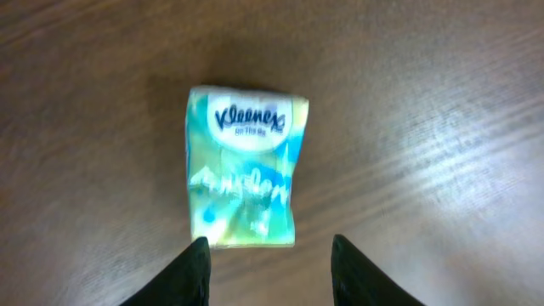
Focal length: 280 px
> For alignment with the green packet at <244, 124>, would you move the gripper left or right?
left
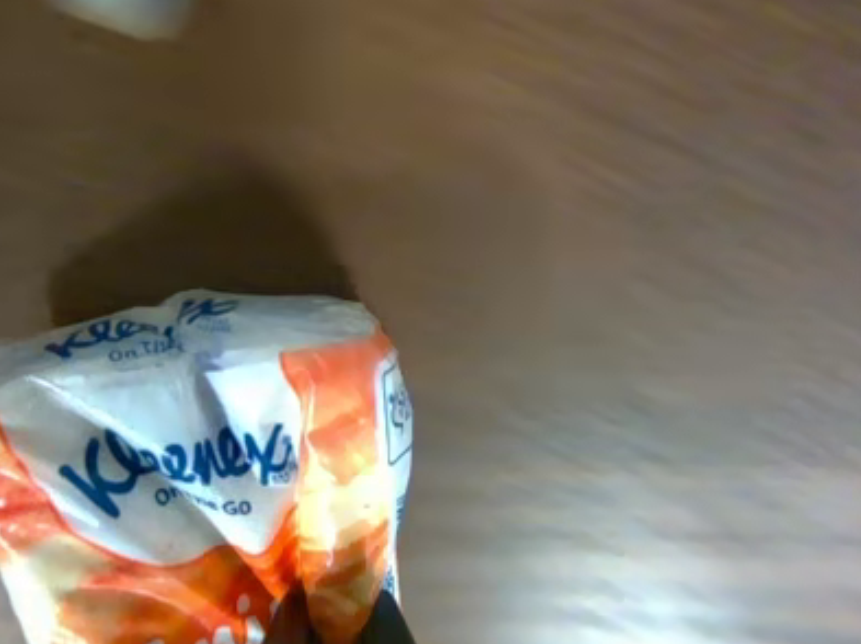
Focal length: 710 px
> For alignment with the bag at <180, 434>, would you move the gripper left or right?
left
